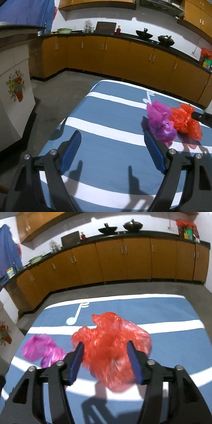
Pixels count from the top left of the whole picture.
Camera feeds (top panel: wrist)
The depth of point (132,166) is 15.2 centimeters.
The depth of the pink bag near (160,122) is 18.3 centimeters.
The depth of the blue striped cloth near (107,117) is 24.9 centimeters.
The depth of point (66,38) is 140.4 centimeters.
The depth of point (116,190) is 11.5 centimeters.
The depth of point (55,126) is 80.5 centimeters.
